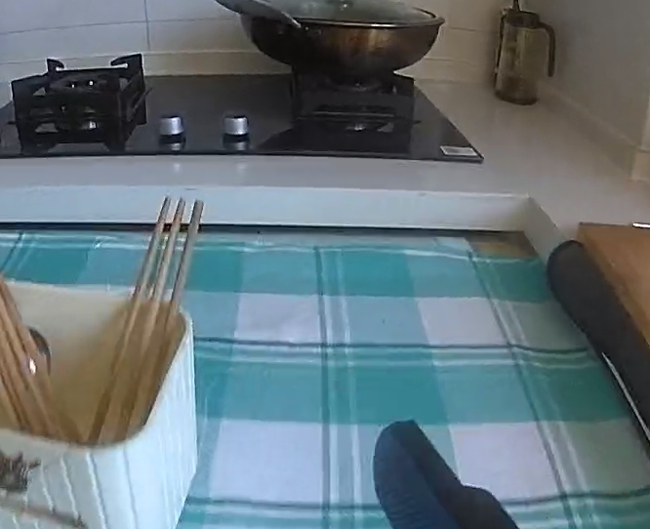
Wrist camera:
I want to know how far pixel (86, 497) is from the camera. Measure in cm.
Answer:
26.5 cm
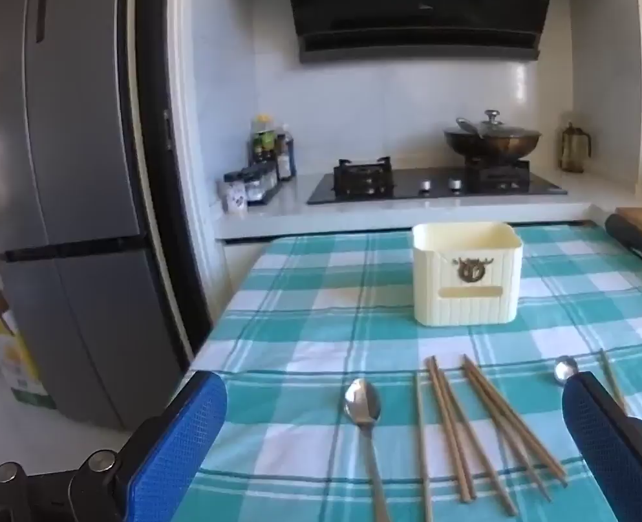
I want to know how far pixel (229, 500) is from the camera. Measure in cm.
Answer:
33.7 cm
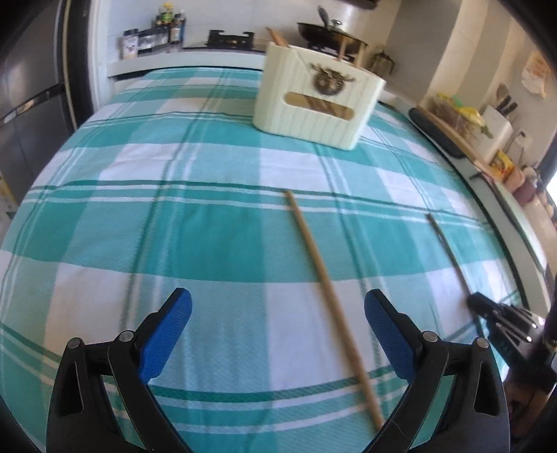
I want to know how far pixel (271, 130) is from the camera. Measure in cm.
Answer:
27.3 cm
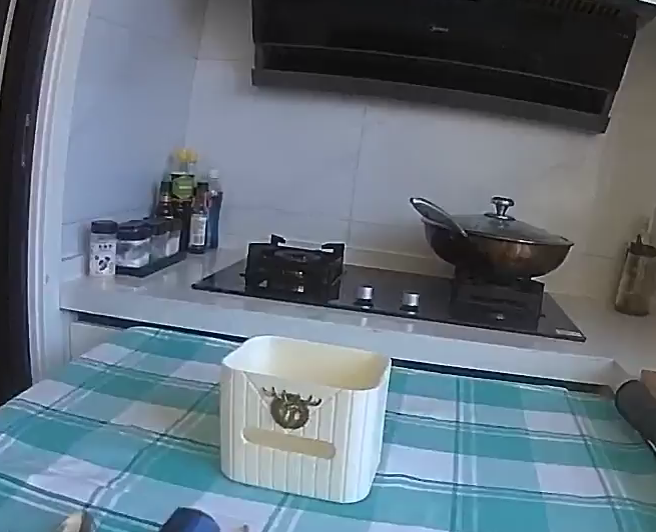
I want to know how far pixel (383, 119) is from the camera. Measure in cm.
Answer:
153.8 cm
